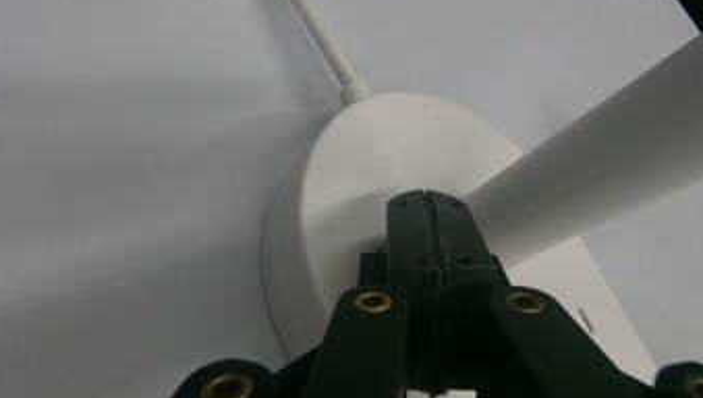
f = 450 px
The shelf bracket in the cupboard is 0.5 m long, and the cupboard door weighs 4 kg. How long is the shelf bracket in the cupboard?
The shelf bracket is 0.5 m long.
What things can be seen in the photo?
A white rounded base, a pole, a cord, a pale surface and a dark gripper
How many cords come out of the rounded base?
One cord
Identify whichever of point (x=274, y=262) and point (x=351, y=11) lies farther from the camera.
Depth comparison of point (x=274, y=262) and point (x=351, y=11): the farther is point (x=351, y=11).
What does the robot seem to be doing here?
It seems to be reaching for or pressing something on the base of a white device, perhaps a lamp.
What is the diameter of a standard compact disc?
12 centimetres
